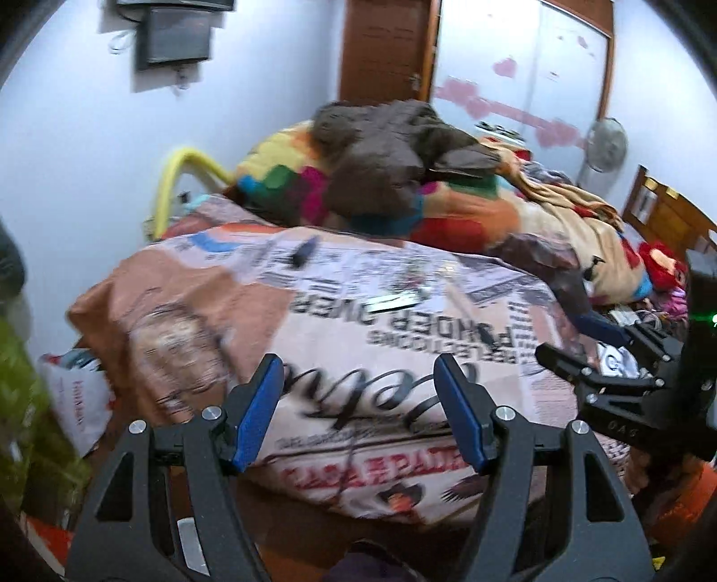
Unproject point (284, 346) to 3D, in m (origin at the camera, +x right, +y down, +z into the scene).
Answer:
(-0.093, 0.072, 0.328)

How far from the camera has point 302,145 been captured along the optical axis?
28.89 inches

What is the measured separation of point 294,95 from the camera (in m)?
1.767

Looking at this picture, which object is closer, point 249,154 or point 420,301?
point 420,301

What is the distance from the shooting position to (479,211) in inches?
22.47

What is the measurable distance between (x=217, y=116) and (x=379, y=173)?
125.8 cm

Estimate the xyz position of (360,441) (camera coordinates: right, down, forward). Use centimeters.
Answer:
(0.2, 18.0, 28.8)

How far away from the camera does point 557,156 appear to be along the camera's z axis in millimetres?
1641

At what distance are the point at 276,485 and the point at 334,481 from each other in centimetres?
9.0

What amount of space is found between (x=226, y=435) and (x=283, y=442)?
0.827ft

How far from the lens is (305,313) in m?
0.374

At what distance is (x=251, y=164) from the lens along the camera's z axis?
0.727 meters

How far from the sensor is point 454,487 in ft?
0.831

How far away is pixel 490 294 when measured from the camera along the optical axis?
1.406ft

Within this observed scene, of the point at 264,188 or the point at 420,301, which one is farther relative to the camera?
the point at 264,188

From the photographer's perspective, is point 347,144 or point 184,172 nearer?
point 347,144

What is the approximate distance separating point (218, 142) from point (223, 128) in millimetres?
91

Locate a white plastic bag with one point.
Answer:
(81, 403)
